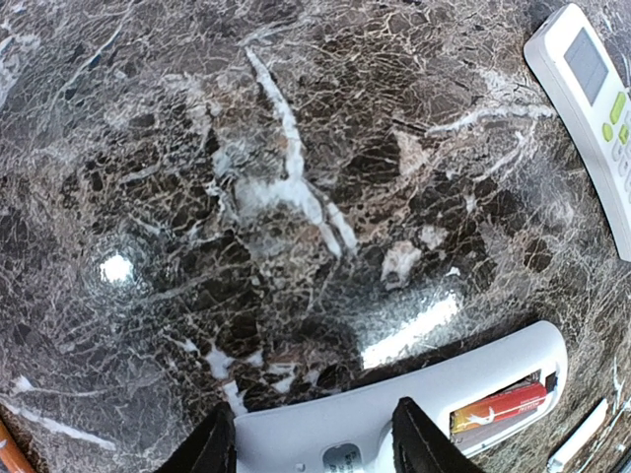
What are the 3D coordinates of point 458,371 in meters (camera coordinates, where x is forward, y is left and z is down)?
(0.103, -0.052, 0.046)

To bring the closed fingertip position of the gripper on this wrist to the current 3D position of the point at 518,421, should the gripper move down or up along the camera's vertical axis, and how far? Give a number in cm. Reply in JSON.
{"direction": "down", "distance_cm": 2.0}

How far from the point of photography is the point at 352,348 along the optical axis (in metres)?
0.108

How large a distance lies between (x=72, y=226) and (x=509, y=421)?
0.562ft

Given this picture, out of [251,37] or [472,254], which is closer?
[251,37]

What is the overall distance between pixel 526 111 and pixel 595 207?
0.068 metres

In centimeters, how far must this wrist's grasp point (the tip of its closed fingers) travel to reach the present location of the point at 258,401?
2.1

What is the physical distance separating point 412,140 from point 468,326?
0.237 feet

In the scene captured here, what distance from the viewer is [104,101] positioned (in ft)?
0.278

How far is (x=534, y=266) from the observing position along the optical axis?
12.2 cm

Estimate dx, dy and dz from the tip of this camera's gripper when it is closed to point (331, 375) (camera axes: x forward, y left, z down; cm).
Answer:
(1.5, -0.6, -0.8)

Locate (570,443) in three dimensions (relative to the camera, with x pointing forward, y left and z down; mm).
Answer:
(142, -169, 132)

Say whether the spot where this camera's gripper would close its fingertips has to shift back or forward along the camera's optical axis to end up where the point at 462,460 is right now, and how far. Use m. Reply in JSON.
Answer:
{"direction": "back", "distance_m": 0.036}

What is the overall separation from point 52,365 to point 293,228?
0.096m

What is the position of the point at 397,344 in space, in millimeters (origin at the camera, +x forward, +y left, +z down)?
(111, -31, 37)

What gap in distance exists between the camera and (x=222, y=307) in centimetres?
9.8

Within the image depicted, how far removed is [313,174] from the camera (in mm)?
100

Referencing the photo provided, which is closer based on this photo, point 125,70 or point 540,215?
point 125,70

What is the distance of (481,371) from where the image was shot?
102 mm

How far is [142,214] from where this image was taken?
9.1 centimetres

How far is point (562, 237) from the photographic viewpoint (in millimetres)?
124

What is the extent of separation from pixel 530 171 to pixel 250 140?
111mm

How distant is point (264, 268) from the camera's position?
10.0cm

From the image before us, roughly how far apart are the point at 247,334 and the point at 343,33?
0.334ft
